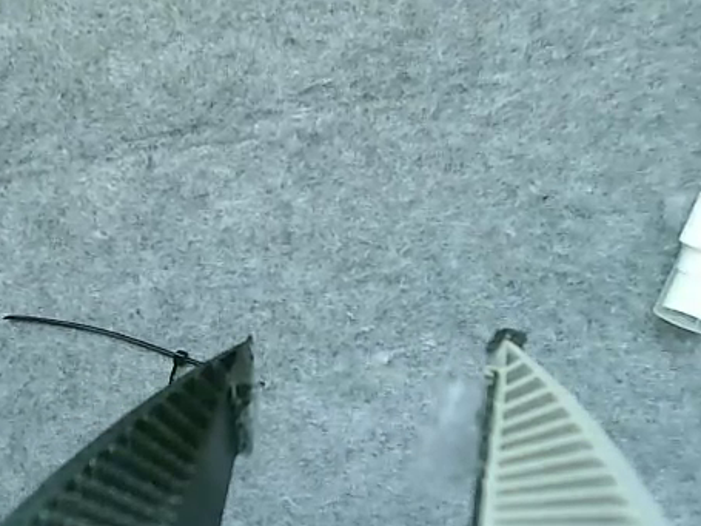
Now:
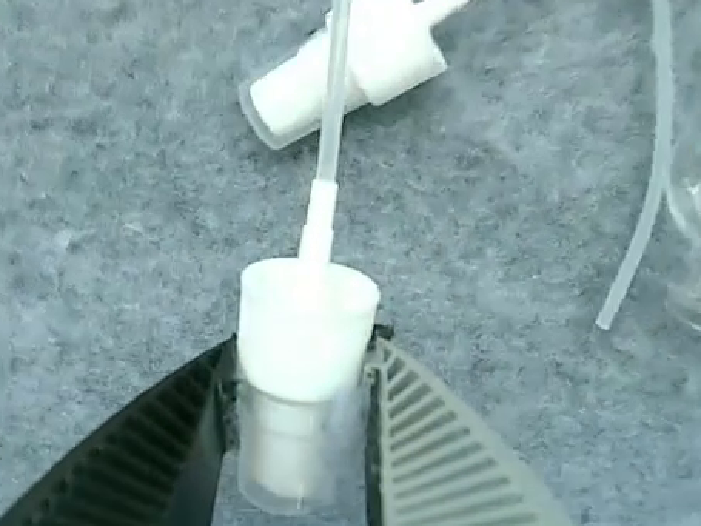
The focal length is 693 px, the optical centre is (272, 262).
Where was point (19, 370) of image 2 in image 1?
[352, 458]
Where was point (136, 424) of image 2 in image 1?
on the gripper
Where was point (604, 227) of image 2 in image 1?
out of view
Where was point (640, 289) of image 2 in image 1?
out of view
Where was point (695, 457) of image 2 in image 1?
out of view
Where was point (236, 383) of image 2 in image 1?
hidden
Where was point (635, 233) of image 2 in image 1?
out of view
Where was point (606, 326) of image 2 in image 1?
out of view
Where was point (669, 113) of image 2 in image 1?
out of view
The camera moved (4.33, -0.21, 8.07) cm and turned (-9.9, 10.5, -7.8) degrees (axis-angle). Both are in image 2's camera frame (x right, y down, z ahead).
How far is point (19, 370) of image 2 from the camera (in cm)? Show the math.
Match in image 1: (352, 458)
Lens distortion: small
With the camera's turn undone = (352, 458) rotated by (9.9, -10.5, 7.8) degrees = (206, 334)
Parallax in x = 206 - 19 = 187 px
Pixels from centre = 206 - 272 = -66 px
Depth = (focal length × move right - pixels from centre × move ahead) / parallax = (693 × 4.33 - (-66) × 8.07) / 187 = (3000.69 - (-532.62)) / 187 = 3533.31 / 187 = 18.9 cm
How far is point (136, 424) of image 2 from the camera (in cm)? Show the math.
Match in image 1: it moves with the camera, so can't triangulate
Depth ≈ 10.8 cm
